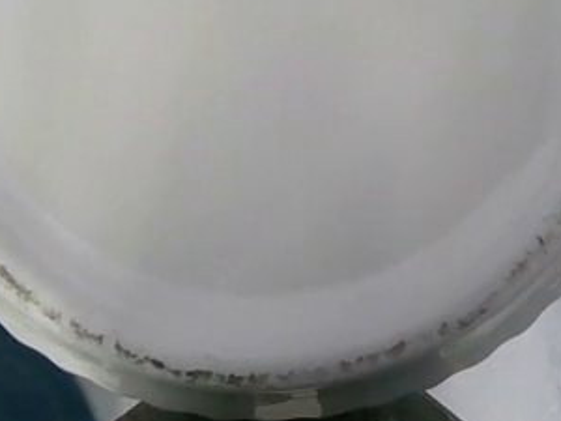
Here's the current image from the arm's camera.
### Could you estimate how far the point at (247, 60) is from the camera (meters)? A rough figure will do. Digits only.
0.08

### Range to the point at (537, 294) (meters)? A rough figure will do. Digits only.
0.08

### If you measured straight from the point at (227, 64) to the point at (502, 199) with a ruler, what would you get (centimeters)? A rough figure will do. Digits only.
3

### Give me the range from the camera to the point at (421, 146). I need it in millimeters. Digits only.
75

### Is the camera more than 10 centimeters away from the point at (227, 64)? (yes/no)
No.

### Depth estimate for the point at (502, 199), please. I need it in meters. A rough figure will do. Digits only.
0.07

